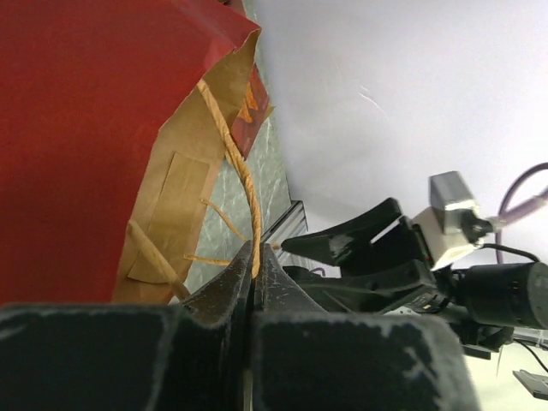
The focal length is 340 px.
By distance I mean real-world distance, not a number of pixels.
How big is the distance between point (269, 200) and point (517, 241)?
1.815 feet

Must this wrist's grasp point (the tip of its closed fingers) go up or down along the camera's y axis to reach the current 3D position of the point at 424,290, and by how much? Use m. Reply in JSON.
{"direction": "down", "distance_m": 0.051}

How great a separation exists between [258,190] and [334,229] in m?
0.388

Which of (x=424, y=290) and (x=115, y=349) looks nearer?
(x=115, y=349)

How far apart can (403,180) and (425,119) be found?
0.142 meters

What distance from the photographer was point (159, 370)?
0.036 metres

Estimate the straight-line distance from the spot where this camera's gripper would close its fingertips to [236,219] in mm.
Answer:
505

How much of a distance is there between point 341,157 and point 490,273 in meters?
0.525

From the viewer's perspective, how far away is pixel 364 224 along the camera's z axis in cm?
33.3

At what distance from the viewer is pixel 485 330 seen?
0.346 meters

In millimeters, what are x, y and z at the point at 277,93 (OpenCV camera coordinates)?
(11, -269, 792)

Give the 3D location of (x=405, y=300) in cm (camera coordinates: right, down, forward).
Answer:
(11.5, 8.1, 29.0)

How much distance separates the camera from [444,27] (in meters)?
0.591

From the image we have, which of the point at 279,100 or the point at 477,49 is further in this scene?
the point at 279,100

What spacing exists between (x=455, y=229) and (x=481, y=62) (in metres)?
0.472

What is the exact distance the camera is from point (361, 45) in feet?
2.176

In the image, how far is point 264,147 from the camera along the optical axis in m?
0.728

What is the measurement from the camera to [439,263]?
0.293m

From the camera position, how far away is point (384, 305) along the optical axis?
0.962ft

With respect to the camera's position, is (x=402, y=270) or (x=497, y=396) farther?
(x=497, y=396)

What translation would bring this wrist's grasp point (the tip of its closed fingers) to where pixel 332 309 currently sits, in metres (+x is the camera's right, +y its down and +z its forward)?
(0.054, 0.077, 0.165)

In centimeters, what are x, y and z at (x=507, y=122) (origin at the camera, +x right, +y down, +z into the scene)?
(43.5, -15.9, 61.5)

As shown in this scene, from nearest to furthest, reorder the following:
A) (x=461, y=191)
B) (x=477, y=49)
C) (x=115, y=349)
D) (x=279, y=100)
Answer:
(x=115, y=349) → (x=461, y=191) → (x=477, y=49) → (x=279, y=100)

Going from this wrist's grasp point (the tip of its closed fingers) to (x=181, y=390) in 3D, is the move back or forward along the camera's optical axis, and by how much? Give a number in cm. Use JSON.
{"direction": "back", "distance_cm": 10.5}

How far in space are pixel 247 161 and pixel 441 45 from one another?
417 millimetres

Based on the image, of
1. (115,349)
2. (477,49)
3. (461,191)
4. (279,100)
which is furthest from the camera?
(279,100)

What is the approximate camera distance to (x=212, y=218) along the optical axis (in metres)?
0.587
